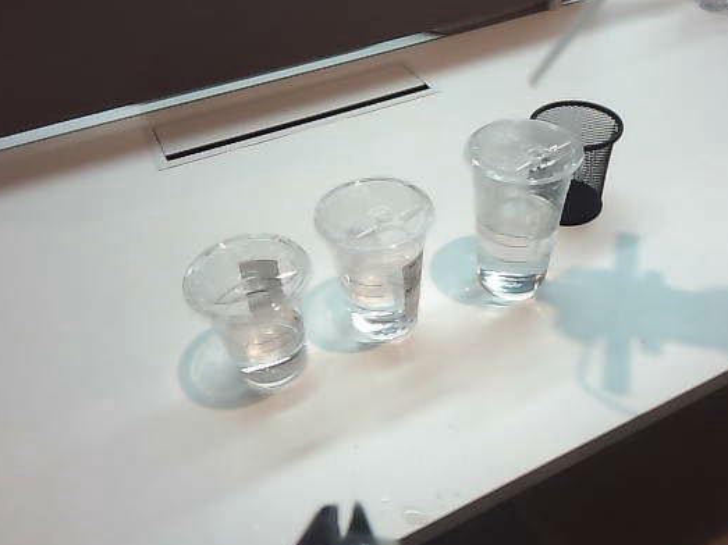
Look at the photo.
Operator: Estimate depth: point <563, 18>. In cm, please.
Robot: 105.7
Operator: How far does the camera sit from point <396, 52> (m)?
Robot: 1.010
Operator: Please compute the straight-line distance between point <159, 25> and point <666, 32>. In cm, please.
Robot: 76.1
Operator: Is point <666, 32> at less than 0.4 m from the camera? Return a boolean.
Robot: False
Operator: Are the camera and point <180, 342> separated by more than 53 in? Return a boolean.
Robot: False
